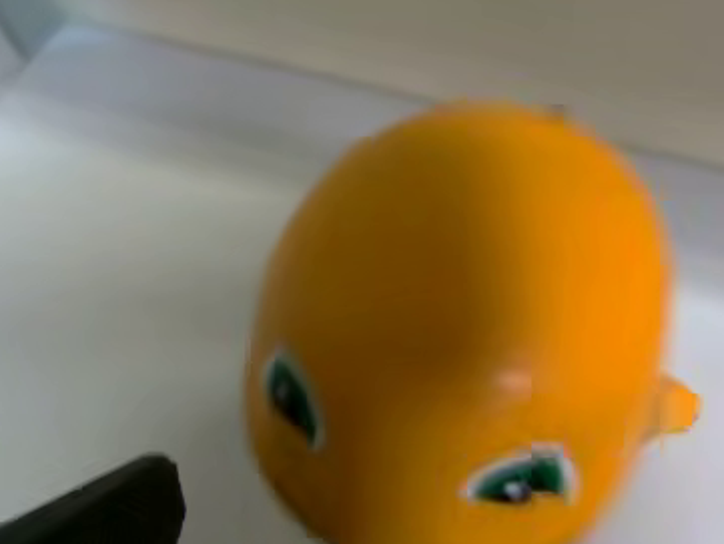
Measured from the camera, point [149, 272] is 23.7 cm away.
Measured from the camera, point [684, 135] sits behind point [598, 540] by 6.3 cm.
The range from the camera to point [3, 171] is 26.8 cm.
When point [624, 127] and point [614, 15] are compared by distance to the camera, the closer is point [614, 15].
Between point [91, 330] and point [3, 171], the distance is 8.4 cm.
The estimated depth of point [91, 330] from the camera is 22.6 cm.
